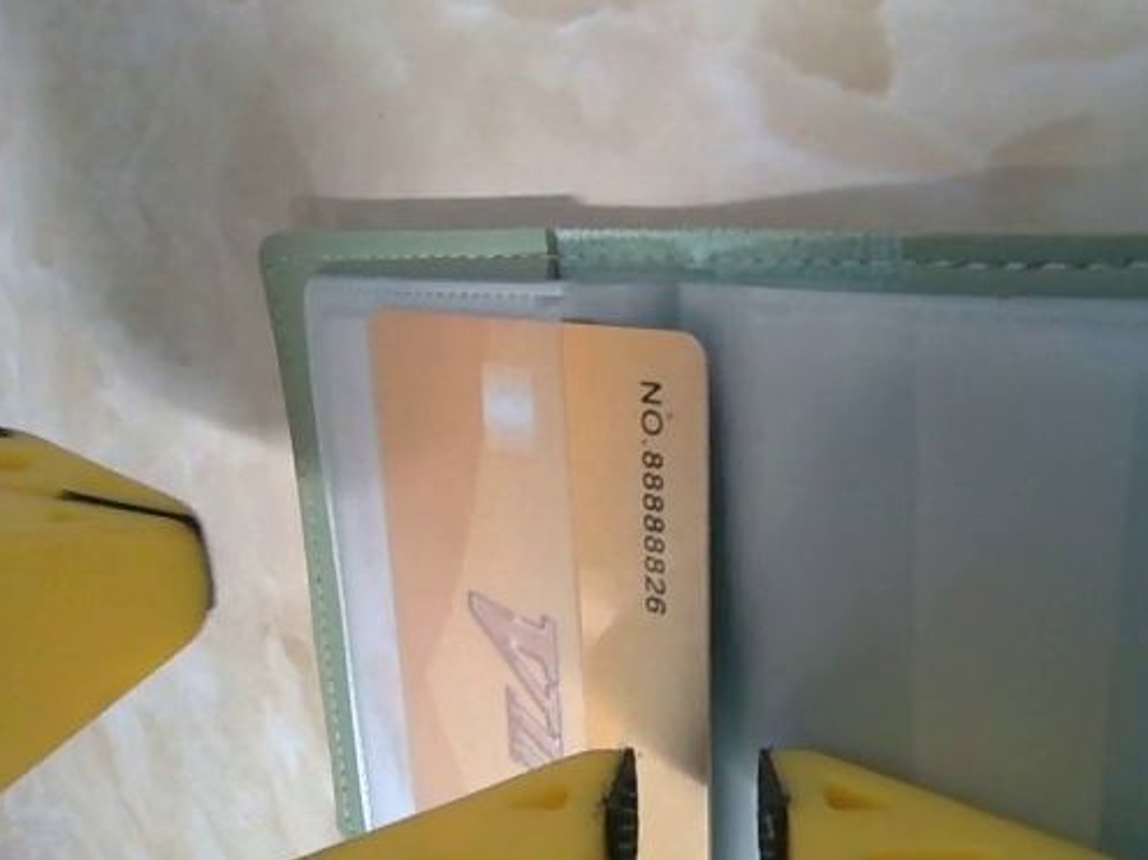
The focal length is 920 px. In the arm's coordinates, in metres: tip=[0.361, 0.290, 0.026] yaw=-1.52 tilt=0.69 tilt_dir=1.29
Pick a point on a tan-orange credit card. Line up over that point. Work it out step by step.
Tan-orange credit card: pixel (532, 580)
Spot straight below the gripper: (700, 794)
Offset right in the image ≈ -0.023 m
Offset up in the image ≈ 0.018 m
Image right, in the arm's axes = (cos(yaw), sin(yaw)) = (cos(-1.52), sin(-1.52)) = (0.051, -0.999)
Image up, in the arm's axes = (-sin(yaw), cos(yaw)) = (0.999, 0.051)
Move = offset right · image right + offset up · image up = -0.023 · (0.051, -0.999) + 0.018 · (0.999, 0.051) = (0.017, 0.024) m
Goal = tip + move = (0.361, 0.290) + (0.017, 0.024) = (0.378, 0.314) m
Distance to move = √(0.017² + 0.024²) = 0.029 m
Already lined up (within 0.02 m)? 0.029 ≥ 0.02, so no
